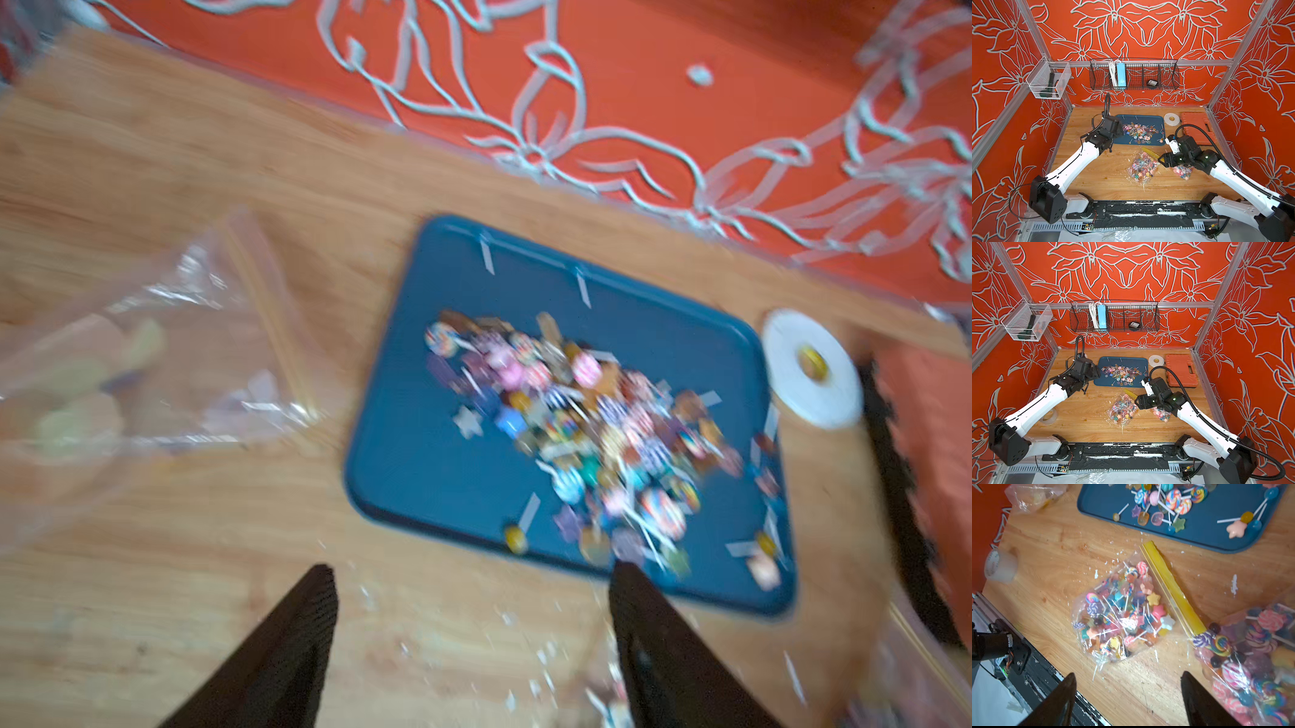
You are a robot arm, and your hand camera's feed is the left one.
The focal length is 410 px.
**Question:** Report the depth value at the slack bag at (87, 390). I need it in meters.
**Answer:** Looks like 0.265 m.

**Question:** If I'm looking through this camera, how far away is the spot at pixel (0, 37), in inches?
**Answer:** 13.9 in.

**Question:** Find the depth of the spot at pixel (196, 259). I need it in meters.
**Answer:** Depth: 0.318 m.

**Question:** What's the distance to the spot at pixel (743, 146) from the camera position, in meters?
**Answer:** Estimated at 0.444 m.

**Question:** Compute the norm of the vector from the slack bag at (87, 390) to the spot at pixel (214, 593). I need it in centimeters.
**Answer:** Roughly 15.7 cm.

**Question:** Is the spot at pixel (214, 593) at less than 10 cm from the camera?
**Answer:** No.

